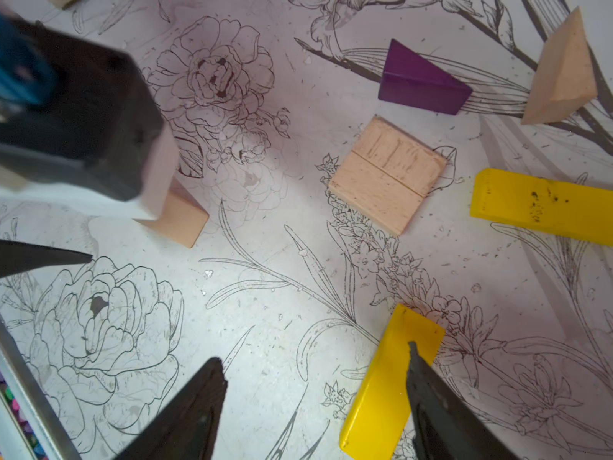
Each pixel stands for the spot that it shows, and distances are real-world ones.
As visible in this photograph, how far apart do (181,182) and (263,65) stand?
11.5 cm

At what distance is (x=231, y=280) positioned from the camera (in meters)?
0.200

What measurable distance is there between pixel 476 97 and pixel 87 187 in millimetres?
236

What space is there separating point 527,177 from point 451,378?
133mm

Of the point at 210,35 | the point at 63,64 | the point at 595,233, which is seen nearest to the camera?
the point at 63,64

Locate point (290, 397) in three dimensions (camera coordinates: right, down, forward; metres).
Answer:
(-0.011, 0.109, 0.184)

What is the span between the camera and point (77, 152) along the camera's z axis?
6.7cm

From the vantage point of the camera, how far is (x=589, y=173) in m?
0.172

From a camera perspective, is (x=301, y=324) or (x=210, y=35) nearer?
(x=301, y=324)

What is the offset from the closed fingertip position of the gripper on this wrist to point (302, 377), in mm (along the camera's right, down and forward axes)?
(-6, 47, 88)

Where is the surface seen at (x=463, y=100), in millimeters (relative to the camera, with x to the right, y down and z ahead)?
(107, -83, 172)

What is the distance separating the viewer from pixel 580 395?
0.158 m

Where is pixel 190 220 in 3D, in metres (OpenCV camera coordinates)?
(-0.092, -0.008, 0.209)

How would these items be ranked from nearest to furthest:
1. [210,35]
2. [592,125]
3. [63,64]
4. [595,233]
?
[63,64]
[595,233]
[592,125]
[210,35]

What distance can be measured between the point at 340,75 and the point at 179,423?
0.222m

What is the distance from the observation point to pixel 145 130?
0.082 metres

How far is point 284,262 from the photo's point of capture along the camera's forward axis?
19.6 centimetres

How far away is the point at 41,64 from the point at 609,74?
0.314 m

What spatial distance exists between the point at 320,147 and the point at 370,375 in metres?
0.154

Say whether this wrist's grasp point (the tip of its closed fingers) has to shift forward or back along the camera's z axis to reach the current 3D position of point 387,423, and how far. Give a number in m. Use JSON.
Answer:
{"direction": "forward", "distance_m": 0.063}

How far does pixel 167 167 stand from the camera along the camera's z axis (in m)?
0.096

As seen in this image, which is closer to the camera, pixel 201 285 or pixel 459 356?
pixel 459 356

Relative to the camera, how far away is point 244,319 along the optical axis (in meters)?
0.195

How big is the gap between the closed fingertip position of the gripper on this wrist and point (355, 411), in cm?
9.2

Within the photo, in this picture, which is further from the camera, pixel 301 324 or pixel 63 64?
pixel 301 324

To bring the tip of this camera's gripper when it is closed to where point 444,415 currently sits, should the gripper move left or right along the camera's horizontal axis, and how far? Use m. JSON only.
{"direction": "right", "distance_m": 0.033}

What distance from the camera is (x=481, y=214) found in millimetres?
170
